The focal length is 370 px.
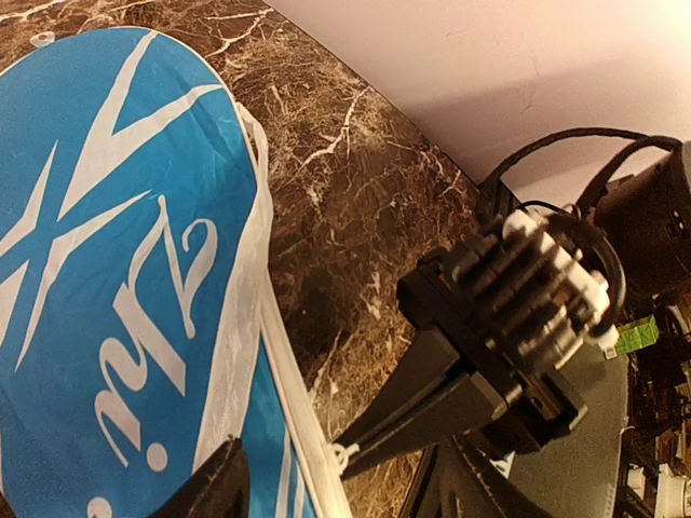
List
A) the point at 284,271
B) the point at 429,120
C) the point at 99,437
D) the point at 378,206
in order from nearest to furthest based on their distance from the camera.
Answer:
the point at 99,437 < the point at 284,271 < the point at 378,206 < the point at 429,120

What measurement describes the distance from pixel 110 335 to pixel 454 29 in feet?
1.670

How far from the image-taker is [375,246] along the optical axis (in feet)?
1.106

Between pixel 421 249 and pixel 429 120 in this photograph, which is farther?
pixel 429 120

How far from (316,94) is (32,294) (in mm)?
338

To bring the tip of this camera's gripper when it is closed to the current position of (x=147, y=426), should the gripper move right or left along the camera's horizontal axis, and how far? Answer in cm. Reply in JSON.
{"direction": "left", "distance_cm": 9.9}

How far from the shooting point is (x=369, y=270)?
1.059 ft

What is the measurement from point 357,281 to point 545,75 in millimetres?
388

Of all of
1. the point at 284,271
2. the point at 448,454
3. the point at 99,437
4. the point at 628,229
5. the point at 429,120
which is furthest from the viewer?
the point at 429,120

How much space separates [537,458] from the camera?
347 mm

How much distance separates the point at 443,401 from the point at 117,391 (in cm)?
15.7

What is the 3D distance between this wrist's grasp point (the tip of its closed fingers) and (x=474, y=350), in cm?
6.7

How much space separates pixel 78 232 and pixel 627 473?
87.7 cm

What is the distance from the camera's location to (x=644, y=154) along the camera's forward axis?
38.8 centimetres

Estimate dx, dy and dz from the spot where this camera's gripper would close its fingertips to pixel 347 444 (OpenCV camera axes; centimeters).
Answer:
(0.2, 1.9, 4.3)

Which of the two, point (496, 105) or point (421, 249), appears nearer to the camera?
point (421, 249)

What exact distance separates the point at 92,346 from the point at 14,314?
50 millimetres

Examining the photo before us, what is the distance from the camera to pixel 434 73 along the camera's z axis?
18.47 inches

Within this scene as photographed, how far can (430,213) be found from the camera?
1.328 feet

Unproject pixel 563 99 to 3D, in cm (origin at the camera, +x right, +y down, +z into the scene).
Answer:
(31.5, -22.3, 41.5)

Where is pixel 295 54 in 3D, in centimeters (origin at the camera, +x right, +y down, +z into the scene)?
(-4.9, -24.7, 39.7)

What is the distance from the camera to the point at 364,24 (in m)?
0.456

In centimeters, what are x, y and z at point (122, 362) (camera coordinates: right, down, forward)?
(-11.2, 5.3, 16.7)

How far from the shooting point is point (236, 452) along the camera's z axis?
8.2cm

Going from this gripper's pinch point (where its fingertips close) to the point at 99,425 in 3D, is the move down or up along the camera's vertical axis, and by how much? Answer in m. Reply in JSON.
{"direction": "down", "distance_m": 0.030}

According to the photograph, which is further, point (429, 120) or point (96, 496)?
point (429, 120)

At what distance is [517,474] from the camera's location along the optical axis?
1.051 feet
